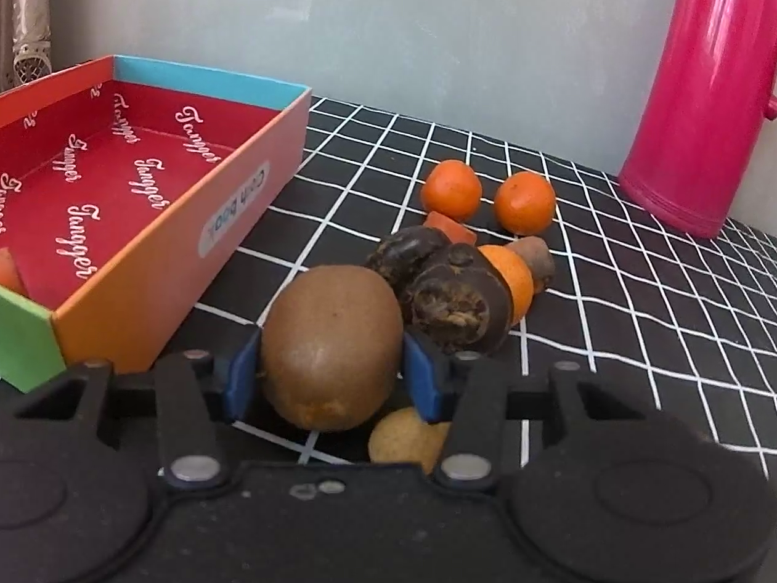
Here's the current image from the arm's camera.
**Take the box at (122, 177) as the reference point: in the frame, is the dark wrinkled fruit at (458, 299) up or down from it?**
Down.

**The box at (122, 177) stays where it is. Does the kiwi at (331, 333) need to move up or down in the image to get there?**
Up.

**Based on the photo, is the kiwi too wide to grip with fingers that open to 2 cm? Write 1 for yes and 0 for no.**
1

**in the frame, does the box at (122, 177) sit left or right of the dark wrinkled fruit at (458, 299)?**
Left.

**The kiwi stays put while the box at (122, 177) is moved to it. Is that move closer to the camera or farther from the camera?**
Closer.

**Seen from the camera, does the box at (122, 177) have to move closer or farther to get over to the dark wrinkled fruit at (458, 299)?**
Closer.

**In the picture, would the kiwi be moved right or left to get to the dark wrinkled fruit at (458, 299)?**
Right.

